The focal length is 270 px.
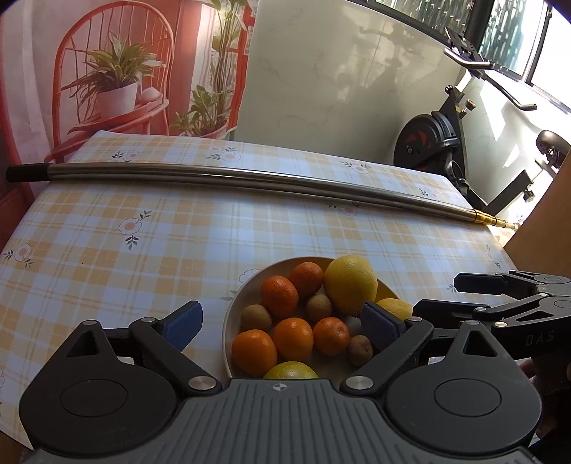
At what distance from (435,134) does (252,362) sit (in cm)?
136.7

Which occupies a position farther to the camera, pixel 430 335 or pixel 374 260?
pixel 374 260

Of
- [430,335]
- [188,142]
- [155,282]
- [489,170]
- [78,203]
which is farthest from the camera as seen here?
[489,170]

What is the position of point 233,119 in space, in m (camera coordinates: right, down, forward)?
(-0.233, -0.596, 1.201)

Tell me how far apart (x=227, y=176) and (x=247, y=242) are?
117 mm

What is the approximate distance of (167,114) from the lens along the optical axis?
0.779 meters

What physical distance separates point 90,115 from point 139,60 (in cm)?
20.6

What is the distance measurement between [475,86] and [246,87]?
1.316 meters

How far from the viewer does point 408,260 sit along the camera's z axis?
14.31 inches

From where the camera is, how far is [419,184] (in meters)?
0.562

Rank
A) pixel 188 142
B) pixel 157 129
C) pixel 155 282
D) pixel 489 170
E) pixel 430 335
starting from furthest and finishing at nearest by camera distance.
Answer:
pixel 489 170 → pixel 157 129 → pixel 188 142 → pixel 155 282 → pixel 430 335

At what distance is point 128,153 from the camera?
16.49 inches

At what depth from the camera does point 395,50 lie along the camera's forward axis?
1129 mm

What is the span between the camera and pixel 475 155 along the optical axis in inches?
43.61

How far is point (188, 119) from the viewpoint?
900mm

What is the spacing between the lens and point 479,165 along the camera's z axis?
1.091 metres

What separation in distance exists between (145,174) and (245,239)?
0.190m

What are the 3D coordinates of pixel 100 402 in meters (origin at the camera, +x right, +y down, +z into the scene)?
(-0.043, 0.039, 0.044)

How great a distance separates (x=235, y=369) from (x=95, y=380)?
0.542 feet

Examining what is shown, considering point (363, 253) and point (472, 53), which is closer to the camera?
point (363, 253)

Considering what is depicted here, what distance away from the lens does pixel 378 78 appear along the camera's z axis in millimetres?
1257

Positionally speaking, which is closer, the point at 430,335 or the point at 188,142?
the point at 430,335

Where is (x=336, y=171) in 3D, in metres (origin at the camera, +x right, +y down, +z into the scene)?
(0.111, -0.139, 0.509)
